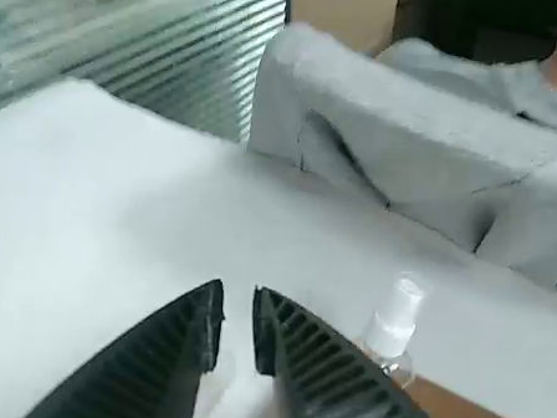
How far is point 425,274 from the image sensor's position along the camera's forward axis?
1.539 feet

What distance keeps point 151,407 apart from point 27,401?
1.090ft

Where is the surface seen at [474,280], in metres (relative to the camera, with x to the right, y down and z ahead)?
(0.161, 0.059, 0.466)

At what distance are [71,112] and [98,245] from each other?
223 mm

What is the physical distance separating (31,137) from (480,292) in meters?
0.473

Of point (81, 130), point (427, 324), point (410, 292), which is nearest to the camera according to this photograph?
point (410, 292)

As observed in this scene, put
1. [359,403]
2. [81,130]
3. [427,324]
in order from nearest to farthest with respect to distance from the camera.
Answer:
[359,403] < [427,324] < [81,130]

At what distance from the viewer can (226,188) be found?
545 millimetres

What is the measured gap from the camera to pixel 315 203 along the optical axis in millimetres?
531

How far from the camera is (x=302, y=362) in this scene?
0.336ft

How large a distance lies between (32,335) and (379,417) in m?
0.385

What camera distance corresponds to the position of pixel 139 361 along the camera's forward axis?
103 millimetres

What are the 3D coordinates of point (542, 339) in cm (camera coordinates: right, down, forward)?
(19.7, 9.7, 42.6)

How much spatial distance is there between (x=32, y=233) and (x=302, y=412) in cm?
45.7

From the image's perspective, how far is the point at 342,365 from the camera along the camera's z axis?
0.333ft

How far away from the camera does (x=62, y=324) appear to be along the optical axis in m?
0.420

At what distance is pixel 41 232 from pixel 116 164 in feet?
0.356

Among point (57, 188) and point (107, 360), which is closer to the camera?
point (107, 360)

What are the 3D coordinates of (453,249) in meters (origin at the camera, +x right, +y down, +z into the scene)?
(0.151, 0.035, 0.491)

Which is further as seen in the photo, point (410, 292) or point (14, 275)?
point (14, 275)

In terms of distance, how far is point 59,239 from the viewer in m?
0.486

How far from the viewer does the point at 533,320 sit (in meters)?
0.439

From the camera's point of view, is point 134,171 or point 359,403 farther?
point 134,171
